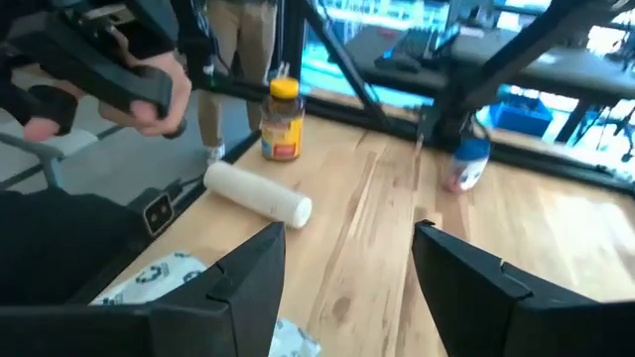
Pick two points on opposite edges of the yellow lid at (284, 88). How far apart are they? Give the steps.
True size ≈ 4.7 cm
Endpoints: (270, 88), (299, 88)
Size in pixels = 299 - 270 = 29 px
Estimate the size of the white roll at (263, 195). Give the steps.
True size ≈ 16.8 cm
Endpoints: (206, 171), (309, 216)
Size in pixels = √((309 - 206)² + (216 - 171)²) = 112 px
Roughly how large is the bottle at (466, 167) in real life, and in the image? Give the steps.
True size ≈ 10.1 cm
Endpoints: (455, 192), (479, 138)
Size in pixels = √((479 - 455)² + (192 - 138)²) = 59 px
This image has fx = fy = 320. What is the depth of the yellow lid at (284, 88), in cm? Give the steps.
Distance from the camera = focal length · true size / size in pixels = 320 · 4.7 / 29 = 51.9 cm
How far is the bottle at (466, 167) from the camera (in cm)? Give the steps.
Distance from the camera = focal length · true size / size in pixels = 320 · 10.1 / 59 = 54.8 cm
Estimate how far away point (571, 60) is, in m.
0.890
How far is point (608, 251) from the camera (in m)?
0.489
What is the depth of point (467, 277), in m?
0.072
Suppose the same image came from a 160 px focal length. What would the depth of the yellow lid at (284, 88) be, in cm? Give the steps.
Distance from the camera = focal length · true size / size in pixels = 160 · 4.7 / 29 = 25.9 cm
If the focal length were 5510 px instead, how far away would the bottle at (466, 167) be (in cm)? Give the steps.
Distance from the camera = focal length · true size / size in pixels = 5510 · 10.1 / 59 = 943.2 cm
